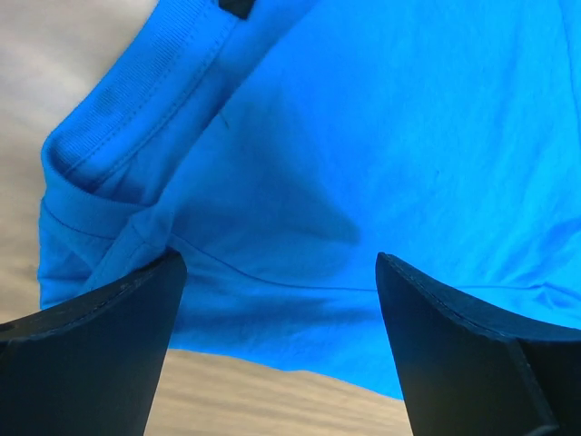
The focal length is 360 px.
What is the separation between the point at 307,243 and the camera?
0.525 ft

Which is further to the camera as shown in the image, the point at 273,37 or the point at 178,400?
the point at 178,400

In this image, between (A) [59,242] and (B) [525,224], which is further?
(B) [525,224]

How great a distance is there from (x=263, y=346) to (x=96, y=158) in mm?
116

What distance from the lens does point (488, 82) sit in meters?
0.148

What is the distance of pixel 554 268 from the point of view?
20.3 centimetres

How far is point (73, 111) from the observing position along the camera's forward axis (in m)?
0.116

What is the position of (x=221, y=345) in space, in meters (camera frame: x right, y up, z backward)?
(-0.035, -0.060, -0.174)

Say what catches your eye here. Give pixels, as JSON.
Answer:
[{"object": "stitched band", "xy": [136, 100]}]

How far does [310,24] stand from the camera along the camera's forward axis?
0.392 feet

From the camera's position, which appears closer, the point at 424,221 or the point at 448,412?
the point at 448,412

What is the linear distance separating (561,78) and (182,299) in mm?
193

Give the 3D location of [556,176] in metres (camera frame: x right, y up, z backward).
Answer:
(0.132, 0.023, -0.176)

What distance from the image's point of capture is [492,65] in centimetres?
14.5

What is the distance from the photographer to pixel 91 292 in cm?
10.1

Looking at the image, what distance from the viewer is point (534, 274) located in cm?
20.3

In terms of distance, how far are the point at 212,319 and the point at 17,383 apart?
108mm

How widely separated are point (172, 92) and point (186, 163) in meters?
0.025
